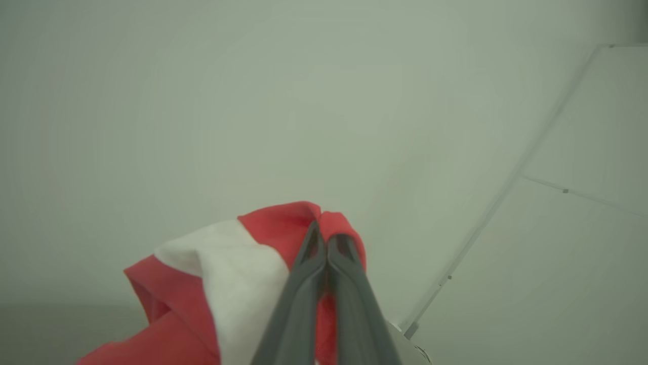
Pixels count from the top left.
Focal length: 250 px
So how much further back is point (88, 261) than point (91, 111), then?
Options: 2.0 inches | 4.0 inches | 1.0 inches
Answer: 4.0 inches
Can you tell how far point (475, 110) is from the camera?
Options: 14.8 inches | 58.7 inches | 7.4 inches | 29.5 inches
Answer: 29.5 inches
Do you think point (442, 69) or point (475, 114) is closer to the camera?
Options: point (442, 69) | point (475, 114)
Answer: point (442, 69)
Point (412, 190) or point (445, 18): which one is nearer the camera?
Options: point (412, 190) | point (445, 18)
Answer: point (445, 18)
